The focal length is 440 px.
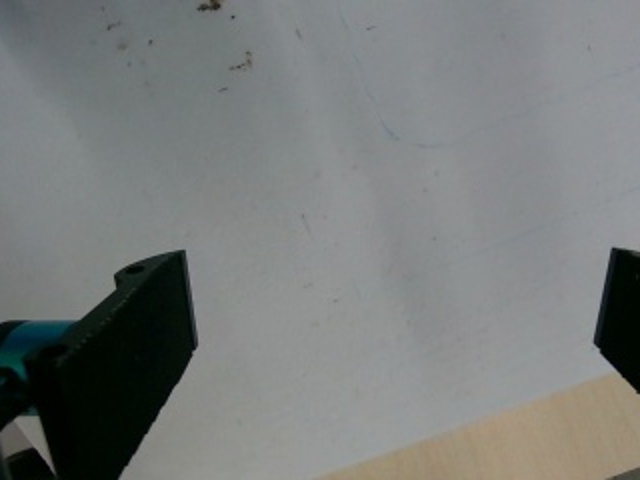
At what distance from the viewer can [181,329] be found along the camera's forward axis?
9.9 cm

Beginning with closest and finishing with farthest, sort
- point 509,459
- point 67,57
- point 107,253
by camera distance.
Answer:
point 67,57, point 107,253, point 509,459

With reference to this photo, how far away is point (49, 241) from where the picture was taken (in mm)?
272

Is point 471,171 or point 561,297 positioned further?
point 561,297

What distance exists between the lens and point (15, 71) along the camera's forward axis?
0.245 m

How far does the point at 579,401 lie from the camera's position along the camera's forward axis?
0.316m

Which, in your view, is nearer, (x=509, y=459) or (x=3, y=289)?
(x=3, y=289)

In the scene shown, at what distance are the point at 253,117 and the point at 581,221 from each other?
0.695ft

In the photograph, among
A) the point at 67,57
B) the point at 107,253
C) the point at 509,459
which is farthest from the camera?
the point at 509,459

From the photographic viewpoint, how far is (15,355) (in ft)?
0.241

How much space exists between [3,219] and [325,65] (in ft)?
0.690

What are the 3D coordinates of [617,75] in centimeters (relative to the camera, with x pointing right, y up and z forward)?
(17.2, 9.6, 23.9)

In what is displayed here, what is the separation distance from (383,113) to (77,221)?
7.58 inches

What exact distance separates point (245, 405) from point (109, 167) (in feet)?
0.582

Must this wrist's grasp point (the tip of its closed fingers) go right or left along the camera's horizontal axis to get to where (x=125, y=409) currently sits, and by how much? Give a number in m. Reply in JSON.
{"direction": "left", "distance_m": 0.049}

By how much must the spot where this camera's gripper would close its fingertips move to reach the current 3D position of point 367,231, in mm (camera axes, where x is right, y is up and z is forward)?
(13, 12, 156)

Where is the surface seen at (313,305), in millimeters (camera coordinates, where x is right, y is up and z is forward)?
(-4, -42, 282)

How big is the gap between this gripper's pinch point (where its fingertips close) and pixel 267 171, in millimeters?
161

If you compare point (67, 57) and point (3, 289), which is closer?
point (67, 57)

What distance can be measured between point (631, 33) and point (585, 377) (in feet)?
0.738

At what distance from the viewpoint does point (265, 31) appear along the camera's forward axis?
237mm

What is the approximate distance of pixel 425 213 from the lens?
264mm

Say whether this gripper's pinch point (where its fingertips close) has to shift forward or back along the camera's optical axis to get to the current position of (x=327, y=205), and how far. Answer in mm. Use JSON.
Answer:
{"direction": "forward", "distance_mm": 152}

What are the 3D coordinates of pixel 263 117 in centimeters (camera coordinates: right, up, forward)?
(-3.2, 7.0, 25.0)

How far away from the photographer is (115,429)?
0.072m

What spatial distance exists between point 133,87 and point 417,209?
176mm

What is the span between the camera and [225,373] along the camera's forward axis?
0.297 meters
